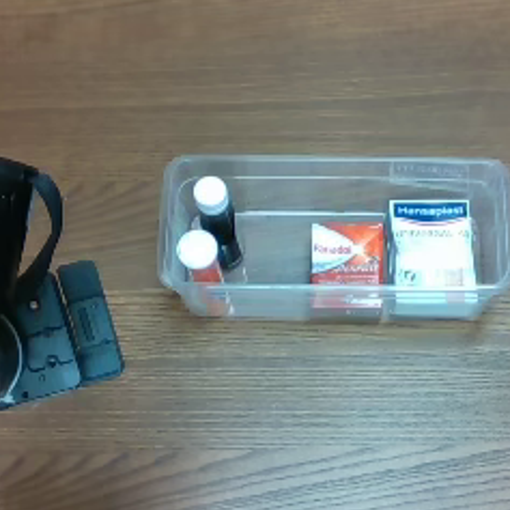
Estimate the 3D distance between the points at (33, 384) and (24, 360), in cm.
1.6
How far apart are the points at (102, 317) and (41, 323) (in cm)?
3.6
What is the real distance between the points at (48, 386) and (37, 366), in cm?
1.2
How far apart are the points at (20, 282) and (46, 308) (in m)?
0.019
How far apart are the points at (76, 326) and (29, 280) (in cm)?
3.9
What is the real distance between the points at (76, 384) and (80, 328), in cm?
3.5
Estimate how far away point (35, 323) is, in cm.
51.9
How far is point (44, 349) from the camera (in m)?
0.520
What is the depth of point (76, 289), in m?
0.547
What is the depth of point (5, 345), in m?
0.470
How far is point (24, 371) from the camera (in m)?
0.518
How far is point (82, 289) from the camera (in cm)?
54.7
